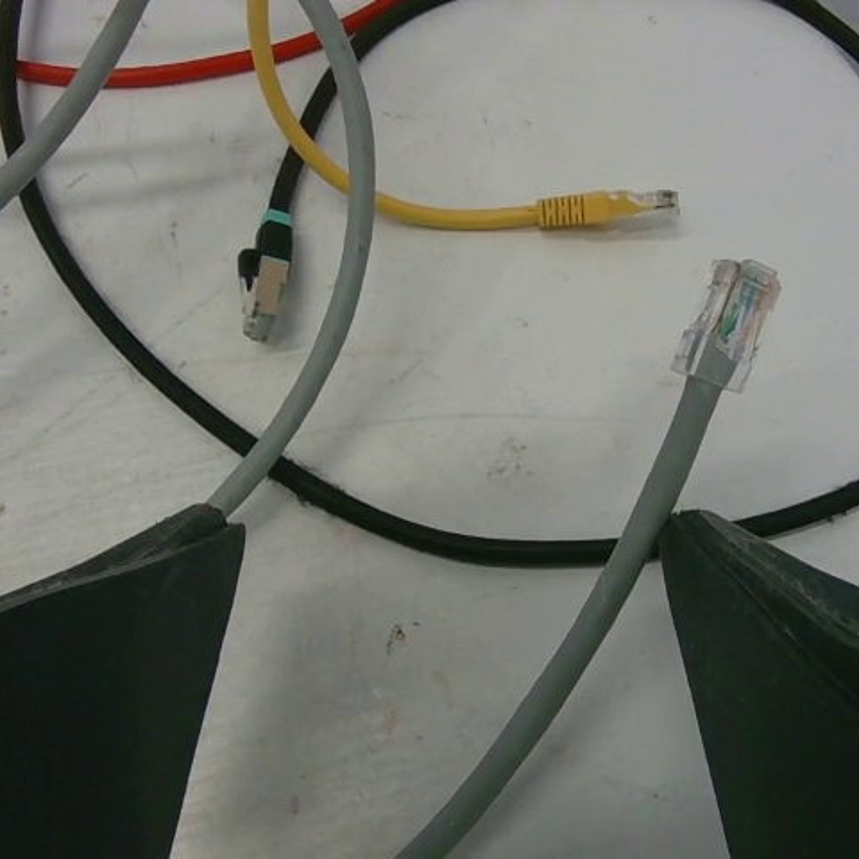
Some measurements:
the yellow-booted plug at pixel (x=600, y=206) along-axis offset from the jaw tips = 13 centimetres.
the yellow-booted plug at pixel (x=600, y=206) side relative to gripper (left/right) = Right.
